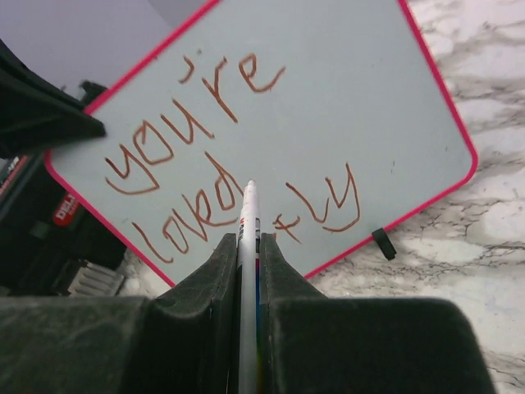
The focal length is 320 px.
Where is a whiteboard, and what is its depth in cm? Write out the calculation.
Position in the image: (317, 100)
Opposite edges: (110, 228), (422, 42)
Size in the image = sqrt((422 - 110)**2 + (228 - 42)**2) = 363 px
Physical size ~ 34.8 cm
Depth = focal length * physical size / size in the image = 320 * 34.8 / 363 = 30.7 cm
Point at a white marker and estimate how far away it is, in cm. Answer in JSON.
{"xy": [248, 229], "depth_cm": 14.2}
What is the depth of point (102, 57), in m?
0.719
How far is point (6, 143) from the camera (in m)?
0.274
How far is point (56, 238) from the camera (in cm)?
49.3
